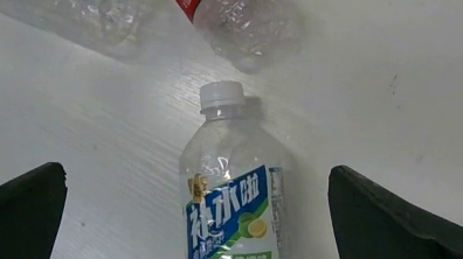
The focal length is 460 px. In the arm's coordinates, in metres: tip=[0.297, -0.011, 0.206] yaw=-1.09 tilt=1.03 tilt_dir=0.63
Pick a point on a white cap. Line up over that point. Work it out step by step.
White cap: at (227, 92)
Spot straight below the gripper: (256, 177)
Gap right in the picture ≈ -0.022 m
Gap up in the picture ≈ 0.057 m
Picture right, in the arm's axes = (cos(yaw), sin(yaw)) = (cos(-1.09), sin(-1.09)) = (0.462, -0.887)
Picture up, in the arm's axes = (-sin(yaw), cos(yaw)) = (0.887, 0.462)
Move = gap right * picture right + gap up * picture up = -0.022 * (0.462, -0.887) + 0.057 * (0.887, 0.462) = (0.040, 0.046) m
New position = tip + move = (0.297, -0.011) + (0.040, 0.046) = (0.337, 0.035) m
Distance to move = sqrt(0.040^2 + 0.046^2) = 0.061 m
Lined up to begin with (within 0.02 m)? 0.061 >= 0.02, so no
